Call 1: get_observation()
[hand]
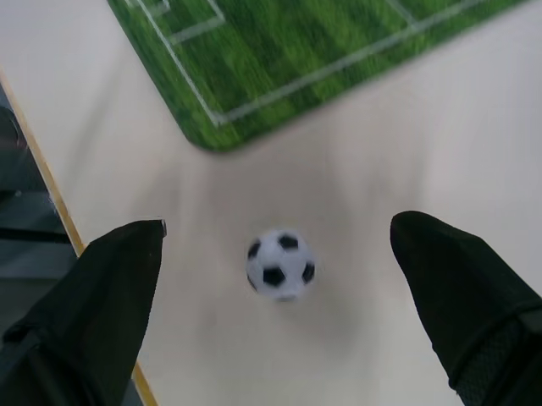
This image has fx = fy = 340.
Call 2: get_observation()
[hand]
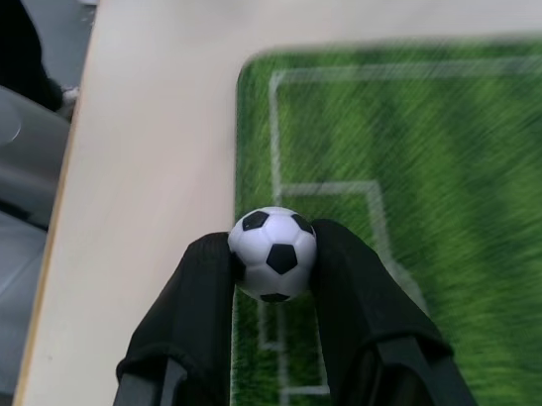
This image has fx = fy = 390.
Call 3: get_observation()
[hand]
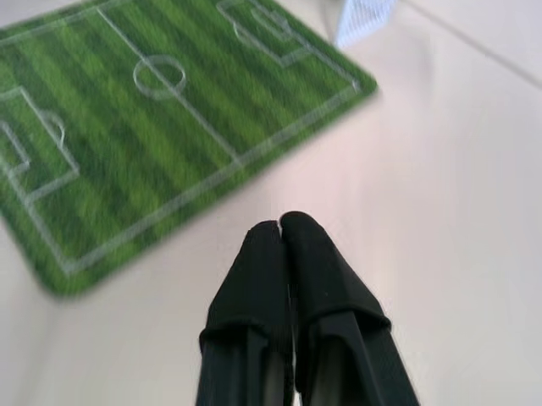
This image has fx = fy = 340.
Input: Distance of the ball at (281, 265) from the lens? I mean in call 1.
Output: around 10.7 cm
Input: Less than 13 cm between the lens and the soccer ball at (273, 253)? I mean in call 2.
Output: yes
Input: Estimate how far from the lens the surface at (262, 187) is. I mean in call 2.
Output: around 12.5 cm
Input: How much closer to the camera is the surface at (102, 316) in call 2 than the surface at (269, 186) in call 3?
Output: 7.0 cm
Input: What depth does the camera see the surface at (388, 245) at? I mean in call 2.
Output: around 11.7 cm
